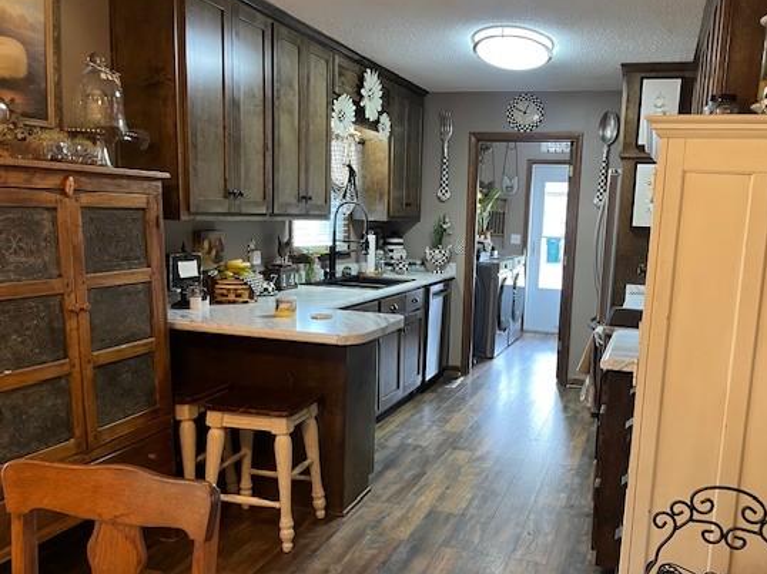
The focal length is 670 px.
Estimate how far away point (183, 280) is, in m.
3.26
